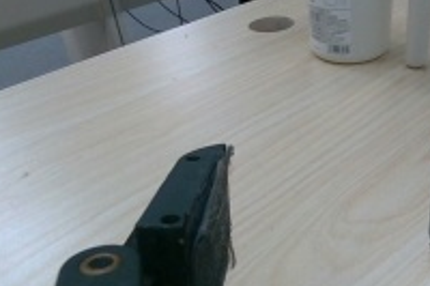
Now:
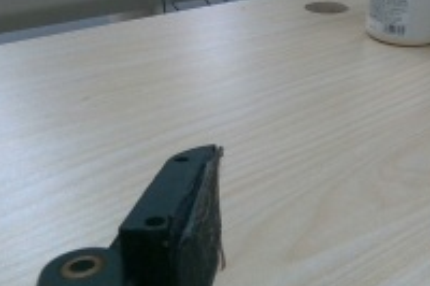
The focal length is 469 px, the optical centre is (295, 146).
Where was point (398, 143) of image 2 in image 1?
[349, 187]
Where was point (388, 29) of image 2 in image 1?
[332, 49]
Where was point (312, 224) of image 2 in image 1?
out of view
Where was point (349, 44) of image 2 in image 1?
[295, 68]
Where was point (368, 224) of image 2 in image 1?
out of view
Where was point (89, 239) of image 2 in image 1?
out of view
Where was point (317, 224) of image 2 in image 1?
out of view
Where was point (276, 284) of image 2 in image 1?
out of view
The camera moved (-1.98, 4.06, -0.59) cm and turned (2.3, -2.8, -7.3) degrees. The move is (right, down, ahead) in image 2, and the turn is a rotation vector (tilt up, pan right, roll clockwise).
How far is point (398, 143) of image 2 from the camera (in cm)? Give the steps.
Same point in image 1: (349, 187)
Lens distortion: small
Corrected for the turn = (349, 187) rotated by (-2.3, 2.8, 7.3) degrees = (366, 214)
Shift in y = 214 − 143 = 71 px
Pixels from centre = 214 − 146 = 68 px
Depth = (focal length × move down − pixels from centre × move ahead) ÷ shift = (469 × 4.06 − 68 × (-0.59)) ÷ 71 = (1904.14 − (-40.12)) ÷ 71 = 1944.26 ÷ 71 = 27.4 cm
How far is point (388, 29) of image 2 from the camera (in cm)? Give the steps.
Same point in image 1: (332, 49)
Lens distortion: small
Corrected for the turn = (332, 49) rotated by (-2.3, 2.8, 7.3) degrees = (366, 75)
Shift in y = 75 − 29 = 46 px
Pixels from centre = 75 − 146 = -71 px
Depth = (focal length × move down − pixels from centre × move ahead) ÷ shift = (469 × 4.06 − (-71) × (-0.59)) ÷ 46 = (1904.14 − 41.89) ÷ 46 = 1862.25 ÷ 46 = 40.5 cm
